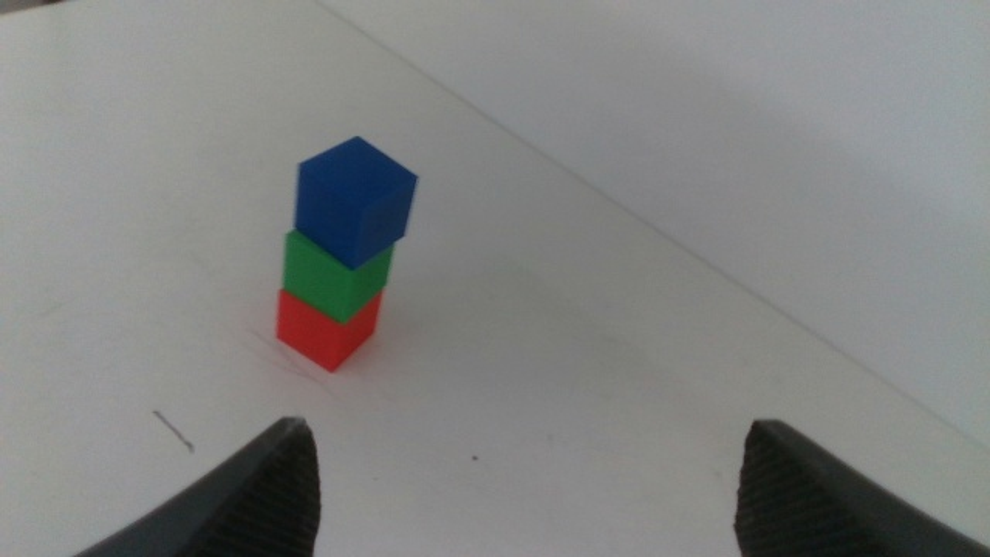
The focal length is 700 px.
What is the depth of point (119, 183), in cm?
57.1
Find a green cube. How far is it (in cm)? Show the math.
Pixel: (334, 287)
Edge pixels: (284, 271), (383, 287)
Apparent size = sqrt((383 - 284)^2 + (287 - 271)^2) = 100 px
True size: about 6.6 cm
Depth = focal length * true size / apparent size = 700 * 6.6 / 100 = 46.2 cm
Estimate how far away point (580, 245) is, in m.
0.680
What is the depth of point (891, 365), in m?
0.650
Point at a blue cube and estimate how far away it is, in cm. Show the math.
Pixel: (356, 184)
Edge pixels: (302, 164), (402, 235)
Apparent size = sqrt((402 - 302)^2 + (235 - 164)^2) = 123 px
True size: about 7.5 cm
Depth = focal length * true size / apparent size = 700 * 7.5 / 123 = 42.7 cm
